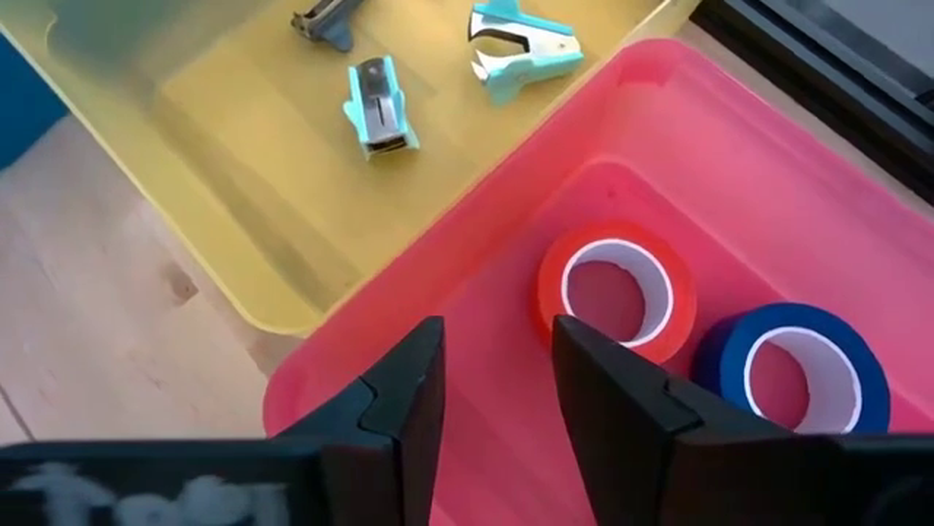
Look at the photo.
Query: Is the blue roll at (794, 367) on the right-hand or left-hand side of the red roll at (613, 292) in this picture?
Result: right
Query: Say the robot moves its gripper 40 mm forward in the direction it's pointing. Would the fingertips end up short of where they'd be level with the blue roll at (794, 367)? Reply YES or NO.
Result: YES
